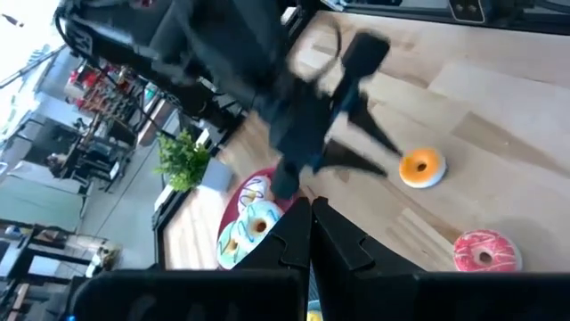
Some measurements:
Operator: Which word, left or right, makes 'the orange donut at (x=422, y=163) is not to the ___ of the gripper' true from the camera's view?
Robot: Left
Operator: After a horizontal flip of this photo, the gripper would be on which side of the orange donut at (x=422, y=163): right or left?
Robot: Right
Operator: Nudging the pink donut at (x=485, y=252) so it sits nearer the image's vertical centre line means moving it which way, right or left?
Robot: Left
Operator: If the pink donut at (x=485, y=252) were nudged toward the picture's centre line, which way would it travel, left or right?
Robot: Left
